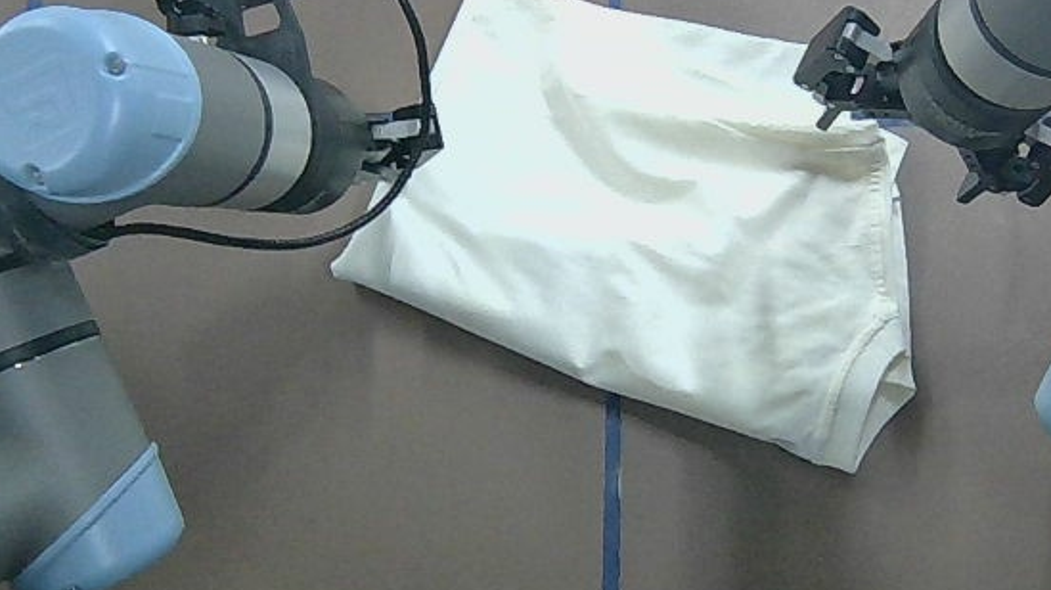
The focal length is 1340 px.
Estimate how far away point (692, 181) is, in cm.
85.6
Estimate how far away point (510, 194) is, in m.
0.855
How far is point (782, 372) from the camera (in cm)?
80.9
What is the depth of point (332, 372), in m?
0.833
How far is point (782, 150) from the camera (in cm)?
85.8
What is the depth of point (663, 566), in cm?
79.2
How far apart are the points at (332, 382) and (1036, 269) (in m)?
0.453
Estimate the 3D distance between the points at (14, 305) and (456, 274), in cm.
30.1
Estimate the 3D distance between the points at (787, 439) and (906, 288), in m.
0.132
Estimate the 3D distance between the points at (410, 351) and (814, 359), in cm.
25.3
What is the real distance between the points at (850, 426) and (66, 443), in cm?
43.3
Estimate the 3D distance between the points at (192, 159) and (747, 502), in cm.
39.7
